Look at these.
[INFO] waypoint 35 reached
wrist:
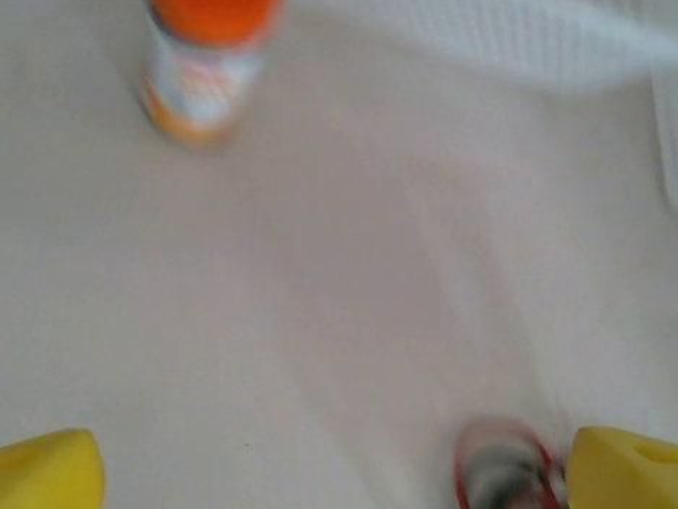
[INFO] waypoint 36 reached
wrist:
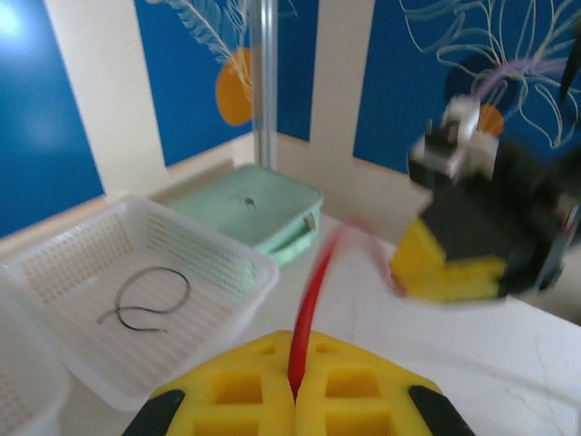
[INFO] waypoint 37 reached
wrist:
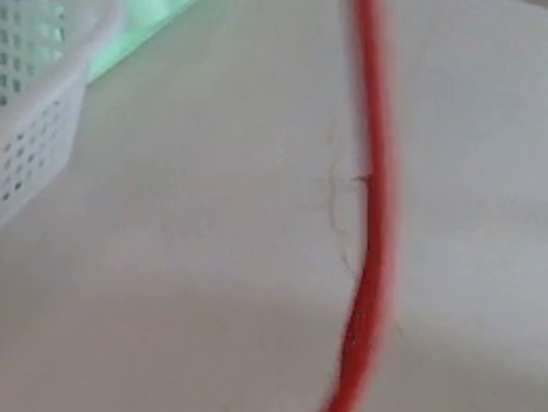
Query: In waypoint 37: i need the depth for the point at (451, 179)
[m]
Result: About 0.515 meters
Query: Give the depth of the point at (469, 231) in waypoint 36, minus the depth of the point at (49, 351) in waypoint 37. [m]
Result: -0.203 meters
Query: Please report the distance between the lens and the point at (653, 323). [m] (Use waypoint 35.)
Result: About 0.378 meters
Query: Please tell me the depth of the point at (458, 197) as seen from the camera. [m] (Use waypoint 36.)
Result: About 0.217 meters
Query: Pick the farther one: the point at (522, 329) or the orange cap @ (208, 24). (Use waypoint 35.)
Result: The point at (522, 329)
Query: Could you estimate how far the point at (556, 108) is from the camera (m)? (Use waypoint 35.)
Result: About 0.395 meters
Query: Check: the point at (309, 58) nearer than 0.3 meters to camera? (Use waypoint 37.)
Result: No
